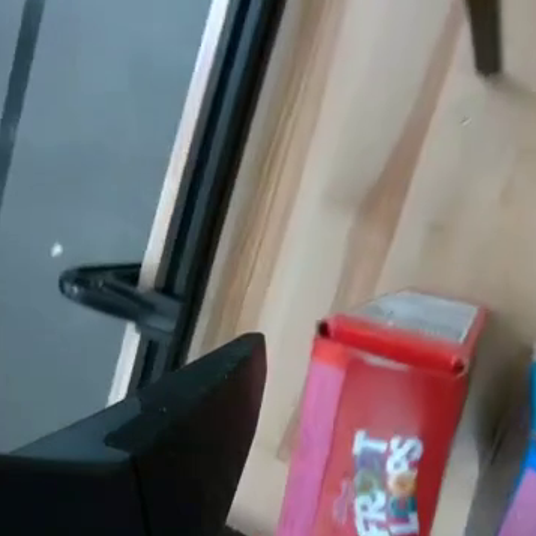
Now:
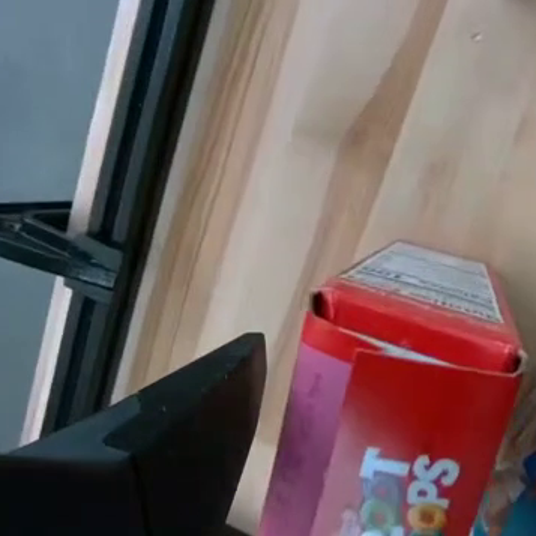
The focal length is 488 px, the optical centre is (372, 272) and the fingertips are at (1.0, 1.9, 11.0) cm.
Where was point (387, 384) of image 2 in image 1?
[369, 384]
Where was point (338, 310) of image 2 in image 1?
[336, 332]
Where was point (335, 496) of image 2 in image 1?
[336, 468]
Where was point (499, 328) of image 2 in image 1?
[454, 345]
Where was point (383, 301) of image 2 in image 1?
[370, 325]
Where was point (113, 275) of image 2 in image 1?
[173, 321]
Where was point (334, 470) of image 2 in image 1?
[333, 449]
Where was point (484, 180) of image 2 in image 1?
[477, 235]
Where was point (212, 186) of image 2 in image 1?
[254, 247]
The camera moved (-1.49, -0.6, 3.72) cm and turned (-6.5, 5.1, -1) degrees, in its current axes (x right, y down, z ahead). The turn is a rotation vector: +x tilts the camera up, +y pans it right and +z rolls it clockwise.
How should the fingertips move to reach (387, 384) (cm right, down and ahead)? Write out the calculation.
In image 1: (369, 384)
Lens distortion: small
Without the rotation = (369, 384) rotated by (6.5, -5.1, 1) degrees = (324, 327)
Parallax in x = 324 - 387 = -63 px
Pixels from centre = 324 - 372 = -48 px
Depth = (focal length * move right - pixels from centre * move ahead) / parallax = (488 * (-1.49) - (-48) * 3.72) / (-63) = (-727.12 - (-178.56)) / (-63) = -548.56 / (-63) = 8.7 cm
Right of the camera = (x - centre x) * depth / focal length = (387 - 372) * 8.7 / 488 = 0.3 cm
Down from the camera = (y - centre y) * depth / focal length = (384 - 272) * 8.7 / 488 = 2.0 cm
Offset = (right, down, depth) - fingertips = (0.3, 2.0, 8.7) - (1.0, 1.9, 11.0) = (-0.7, 0.1, -2.3) cm
Between the fingers? yes
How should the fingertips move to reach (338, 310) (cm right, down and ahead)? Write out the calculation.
In image 1: (336, 332)
Lens distortion: small
Without the rotation = (336, 332) rotated by (6.5, -5.1, 1) degrees = (292, 276)
Parallax in x = 292 - 338 = -46 px
Pixels from centre = 292 - 372 = -80 px
Depth = (focal length * move right - pixels from centre * move ahead) / parallax = (488 * (-1.49) - (-80) * 3.72) / (-46) = (-727.12 - (-297.6)) / (-46) = -429.52 / (-46) = 9.3 cm
Right of the camera = (x - centre x) * depth / focal length = (338 - 372) * 9.3 / 488 = -0.6 cm
Down from the camera = (y - centre y) * depth / focal length = (310 - 272) * 9.3 / 488 = 0.7 cm
Offset = (right, down, depth) - fingertips = (-0.6, 0.7, 9.3) - (1.0, 1.9, 11.0) = (-1.6, -1.2, -1.7) cm
Between the fingers? maybe
